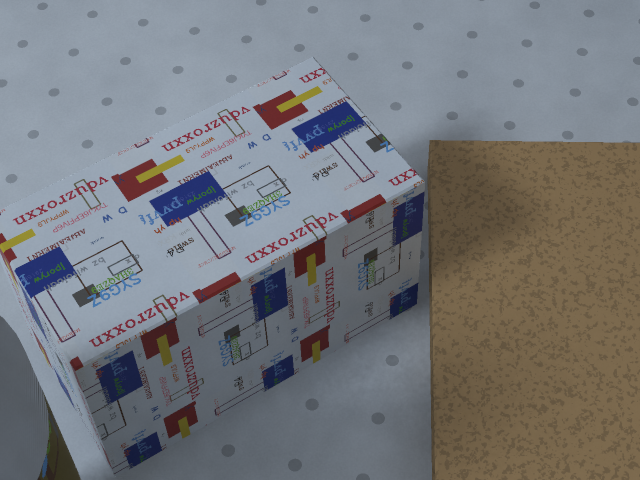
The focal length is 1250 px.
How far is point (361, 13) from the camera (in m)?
0.569
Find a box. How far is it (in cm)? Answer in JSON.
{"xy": [215, 259], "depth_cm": 39.8}
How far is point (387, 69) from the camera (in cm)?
54.9
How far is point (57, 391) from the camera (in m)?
0.460
